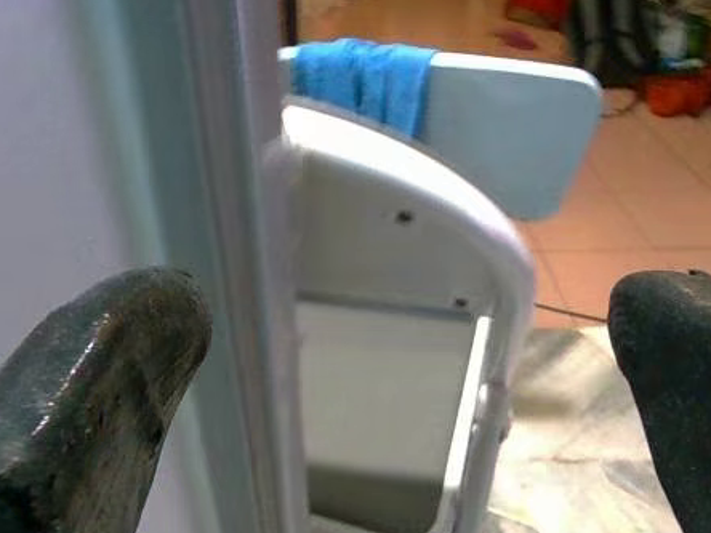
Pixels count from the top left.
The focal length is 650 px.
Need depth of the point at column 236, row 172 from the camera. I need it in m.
0.170

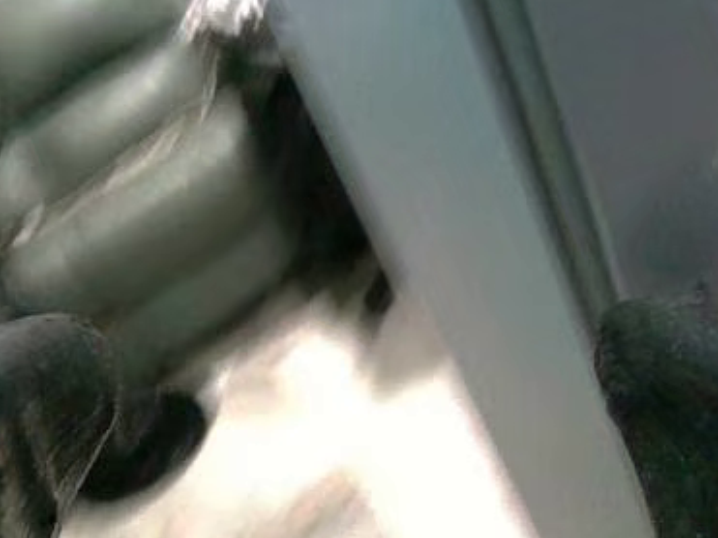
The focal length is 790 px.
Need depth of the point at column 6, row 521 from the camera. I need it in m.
0.070

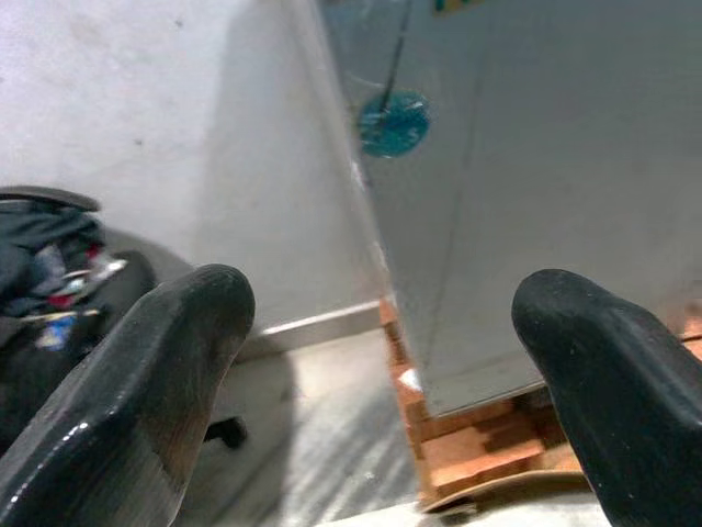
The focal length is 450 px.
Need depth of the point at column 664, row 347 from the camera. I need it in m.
0.065

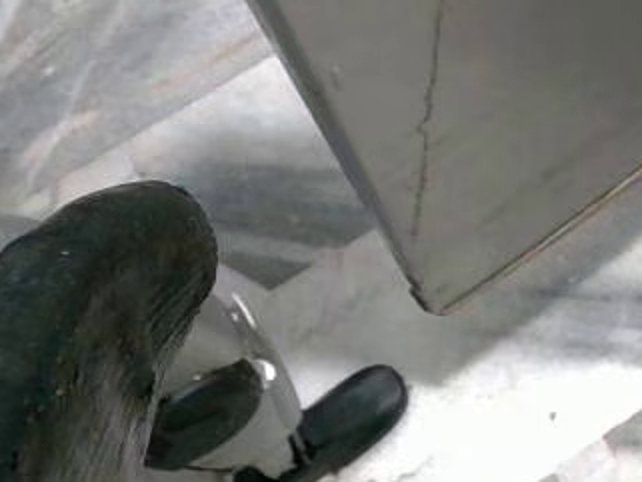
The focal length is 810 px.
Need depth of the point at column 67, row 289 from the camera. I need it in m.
0.074

